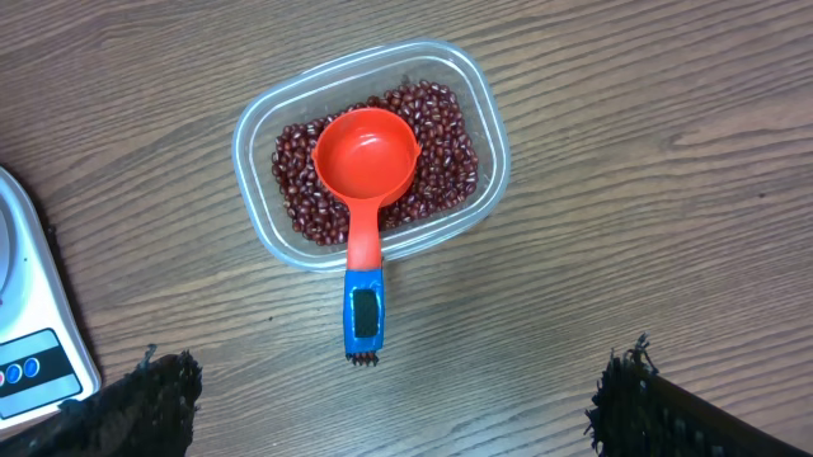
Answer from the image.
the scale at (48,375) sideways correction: Left: 27 centimetres.
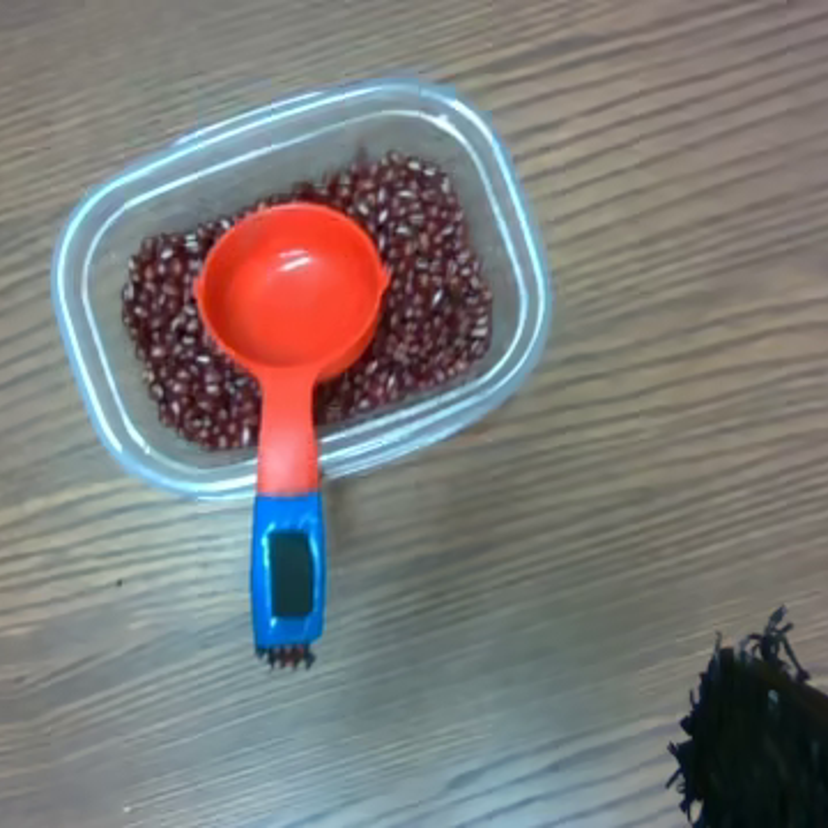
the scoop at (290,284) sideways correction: Left: 2 centimetres.
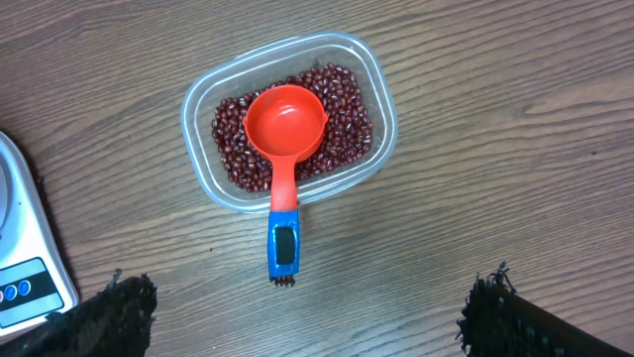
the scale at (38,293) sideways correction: Left: 27 centimetres.
